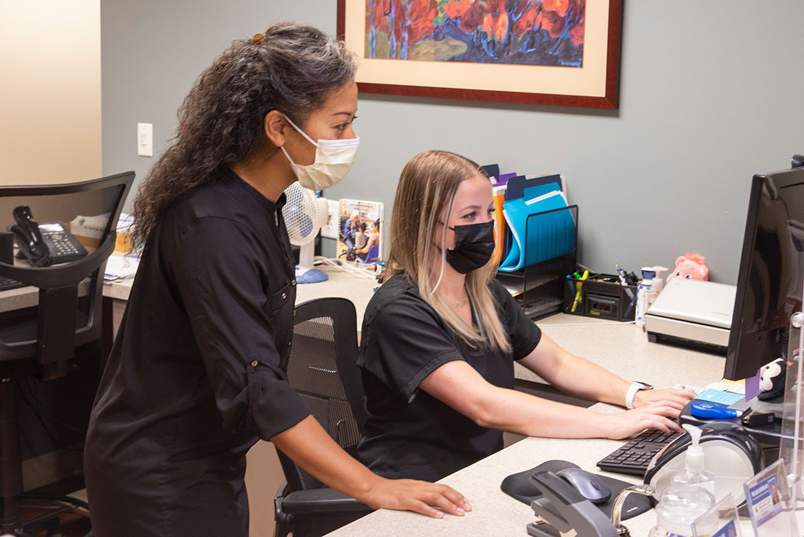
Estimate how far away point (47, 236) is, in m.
2.301
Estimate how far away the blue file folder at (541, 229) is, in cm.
235.5
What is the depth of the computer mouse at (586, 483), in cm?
125.5
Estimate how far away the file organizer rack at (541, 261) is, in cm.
240.6
